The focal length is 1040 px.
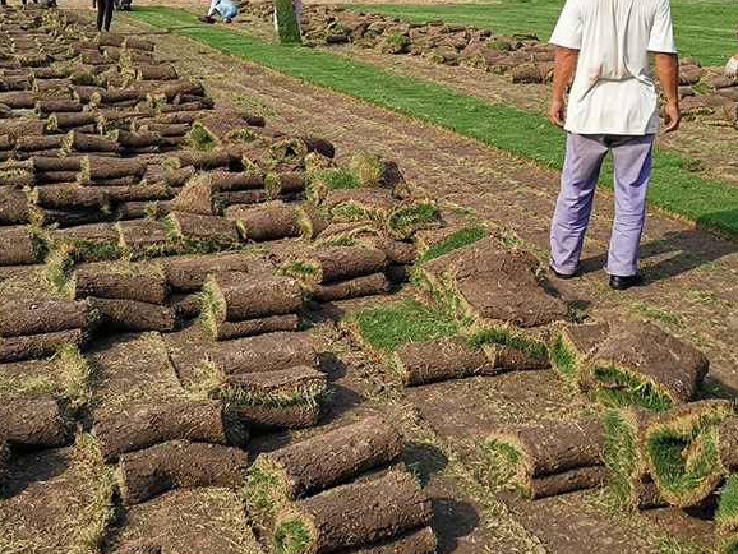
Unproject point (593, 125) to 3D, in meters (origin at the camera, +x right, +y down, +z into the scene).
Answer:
(1.49, -1.01, 6.89)

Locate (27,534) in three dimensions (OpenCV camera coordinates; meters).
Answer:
(-1.38, 1.04, 4.25)

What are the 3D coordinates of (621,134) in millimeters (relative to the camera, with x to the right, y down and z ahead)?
(1669, -943, 6850)

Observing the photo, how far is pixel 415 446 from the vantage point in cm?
497

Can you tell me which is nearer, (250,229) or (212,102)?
(250,229)

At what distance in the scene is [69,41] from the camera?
885 inches

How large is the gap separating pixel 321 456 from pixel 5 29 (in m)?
23.1

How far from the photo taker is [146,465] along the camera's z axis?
4.51 meters

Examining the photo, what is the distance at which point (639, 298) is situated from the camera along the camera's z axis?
700cm

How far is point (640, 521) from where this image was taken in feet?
14.1

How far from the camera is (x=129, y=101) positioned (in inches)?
557

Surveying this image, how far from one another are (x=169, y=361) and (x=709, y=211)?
5209 millimetres

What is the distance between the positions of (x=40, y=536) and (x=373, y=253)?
340 cm

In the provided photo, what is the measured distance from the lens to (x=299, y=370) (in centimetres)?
522

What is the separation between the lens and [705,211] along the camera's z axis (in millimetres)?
8977

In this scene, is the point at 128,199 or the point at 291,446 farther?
the point at 128,199

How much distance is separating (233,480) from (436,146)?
8.15 meters

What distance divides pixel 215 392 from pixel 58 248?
316cm

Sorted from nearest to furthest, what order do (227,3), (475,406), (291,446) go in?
(291,446)
(475,406)
(227,3)

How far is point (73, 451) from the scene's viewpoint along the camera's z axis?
16.0 feet

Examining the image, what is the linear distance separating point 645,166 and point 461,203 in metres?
2.80

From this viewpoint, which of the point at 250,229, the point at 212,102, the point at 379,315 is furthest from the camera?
the point at 212,102

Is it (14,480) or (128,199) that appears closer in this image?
(14,480)
